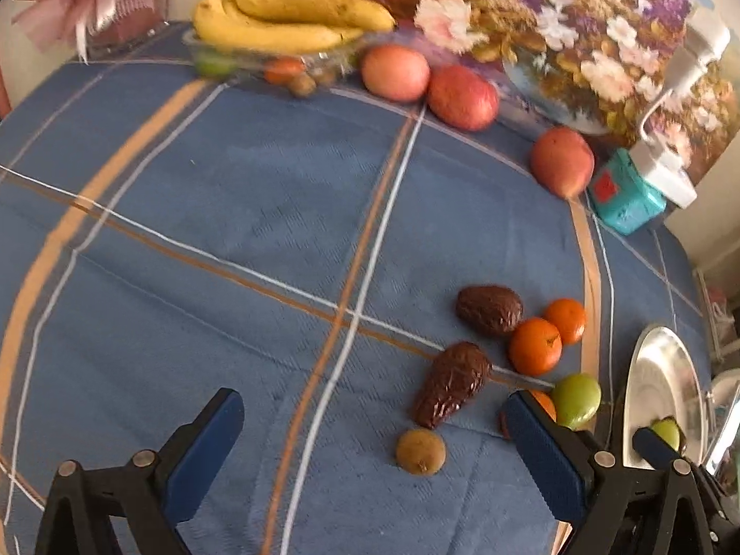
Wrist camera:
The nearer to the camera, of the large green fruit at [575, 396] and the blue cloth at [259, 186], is the large green fruit.
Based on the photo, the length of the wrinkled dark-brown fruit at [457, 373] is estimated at 5.1cm.
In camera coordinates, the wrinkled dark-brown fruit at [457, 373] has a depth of 15.9cm.
